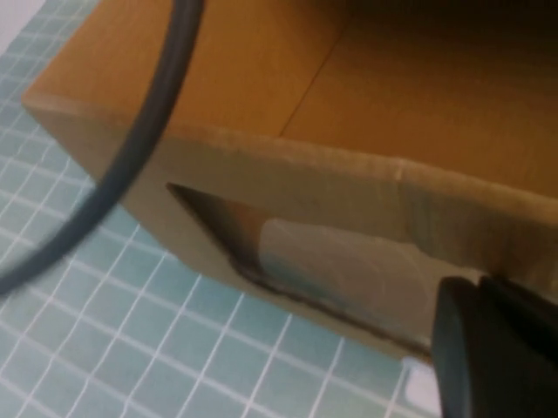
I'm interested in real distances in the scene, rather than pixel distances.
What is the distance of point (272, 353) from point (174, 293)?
0.115 m

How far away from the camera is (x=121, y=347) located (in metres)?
0.466

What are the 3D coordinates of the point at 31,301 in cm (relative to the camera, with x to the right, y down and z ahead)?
(-23.9, 8.7, 53.0)

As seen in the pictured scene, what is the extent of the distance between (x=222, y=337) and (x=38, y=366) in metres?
0.181

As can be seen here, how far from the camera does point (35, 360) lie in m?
0.489

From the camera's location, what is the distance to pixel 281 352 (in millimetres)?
413

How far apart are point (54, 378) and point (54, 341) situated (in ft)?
0.119

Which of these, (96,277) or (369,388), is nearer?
(369,388)

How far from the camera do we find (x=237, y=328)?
1.436 ft

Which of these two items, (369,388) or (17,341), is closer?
(369,388)

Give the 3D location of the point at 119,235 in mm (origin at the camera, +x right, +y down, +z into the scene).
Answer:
(-155, 21, 536)

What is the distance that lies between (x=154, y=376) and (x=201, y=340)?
48mm

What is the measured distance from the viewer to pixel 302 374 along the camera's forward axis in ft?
1.302

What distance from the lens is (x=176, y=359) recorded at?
0.442 metres

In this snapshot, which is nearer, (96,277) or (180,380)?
(180,380)

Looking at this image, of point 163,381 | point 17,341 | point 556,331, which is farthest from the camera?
point 17,341

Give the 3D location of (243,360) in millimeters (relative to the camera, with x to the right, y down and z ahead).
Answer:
(-23, 116, 420)

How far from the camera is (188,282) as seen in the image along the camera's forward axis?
47.9 cm

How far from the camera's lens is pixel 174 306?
0.471 m

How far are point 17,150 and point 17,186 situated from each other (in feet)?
0.220

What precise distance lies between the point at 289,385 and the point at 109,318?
0.188 meters

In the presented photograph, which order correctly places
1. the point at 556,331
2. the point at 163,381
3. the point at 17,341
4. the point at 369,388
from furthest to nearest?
the point at 17,341 → the point at 163,381 → the point at 369,388 → the point at 556,331

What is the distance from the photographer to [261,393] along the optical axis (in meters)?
0.401
